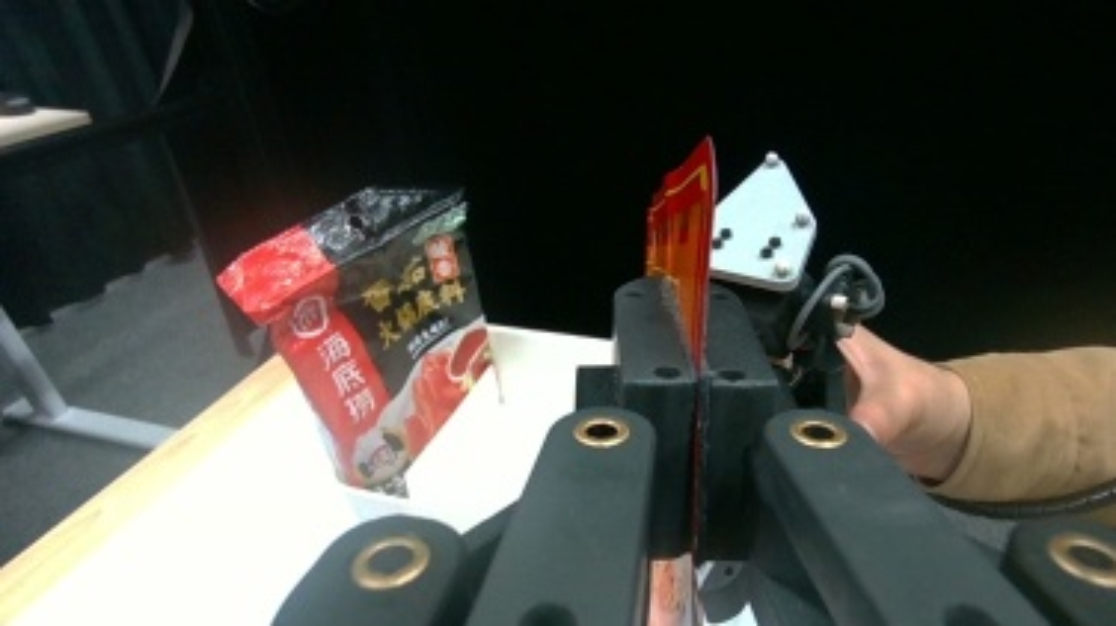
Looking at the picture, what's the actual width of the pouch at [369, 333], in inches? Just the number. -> 5.3
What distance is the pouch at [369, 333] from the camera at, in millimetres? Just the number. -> 392
